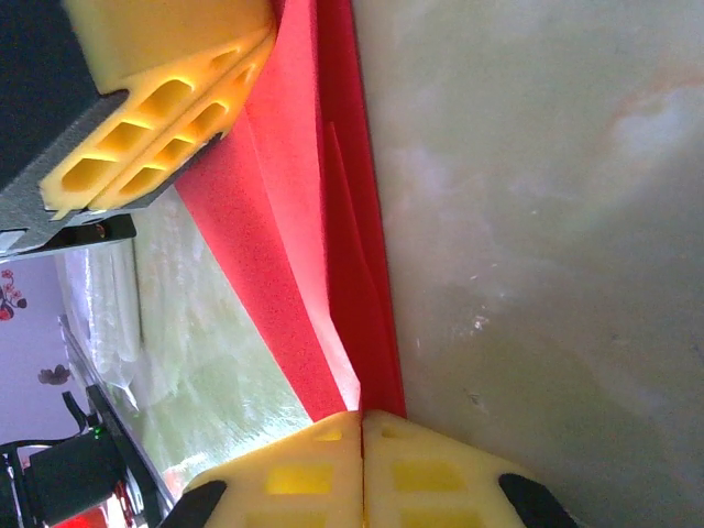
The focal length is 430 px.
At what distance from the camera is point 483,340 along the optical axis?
70mm

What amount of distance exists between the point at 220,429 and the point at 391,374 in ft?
0.40

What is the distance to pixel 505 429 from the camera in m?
0.07

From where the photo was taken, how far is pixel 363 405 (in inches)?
3.54

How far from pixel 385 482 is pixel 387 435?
0.02 metres

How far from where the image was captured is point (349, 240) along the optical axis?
83 mm

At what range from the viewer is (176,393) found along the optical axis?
0.718 feet

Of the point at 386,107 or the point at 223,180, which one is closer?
the point at 386,107

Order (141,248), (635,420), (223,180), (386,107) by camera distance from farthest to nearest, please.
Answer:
(141,248) > (223,180) > (386,107) > (635,420)

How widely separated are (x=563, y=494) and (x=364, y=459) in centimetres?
3.1

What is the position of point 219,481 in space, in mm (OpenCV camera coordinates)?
(-20, 33, 64)

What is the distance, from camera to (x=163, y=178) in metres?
0.12

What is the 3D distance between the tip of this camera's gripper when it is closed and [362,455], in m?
0.02

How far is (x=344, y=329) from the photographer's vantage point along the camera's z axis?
0.09 m

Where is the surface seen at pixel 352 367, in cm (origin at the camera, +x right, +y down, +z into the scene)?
(-0.1, 2.1, 8.9)

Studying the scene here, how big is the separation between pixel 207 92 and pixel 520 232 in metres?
0.07

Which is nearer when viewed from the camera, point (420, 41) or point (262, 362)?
point (420, 41)

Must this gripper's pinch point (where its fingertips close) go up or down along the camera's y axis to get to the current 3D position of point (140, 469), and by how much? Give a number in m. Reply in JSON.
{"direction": "down", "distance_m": 0.124}

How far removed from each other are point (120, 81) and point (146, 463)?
0.34 meters

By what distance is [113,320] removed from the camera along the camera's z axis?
228 mm

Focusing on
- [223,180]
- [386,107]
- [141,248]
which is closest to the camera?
[386,107]

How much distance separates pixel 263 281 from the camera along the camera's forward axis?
119 millimetres

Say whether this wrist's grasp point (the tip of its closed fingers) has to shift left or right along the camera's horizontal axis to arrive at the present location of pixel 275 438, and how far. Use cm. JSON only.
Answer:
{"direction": "left", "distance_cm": 2.8}

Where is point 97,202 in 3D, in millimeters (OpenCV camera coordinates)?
(-60, -14, 99)

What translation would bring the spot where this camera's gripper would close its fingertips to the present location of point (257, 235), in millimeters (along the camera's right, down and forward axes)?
(-28, -44, 24)

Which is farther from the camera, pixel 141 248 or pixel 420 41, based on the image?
pixel 141 248
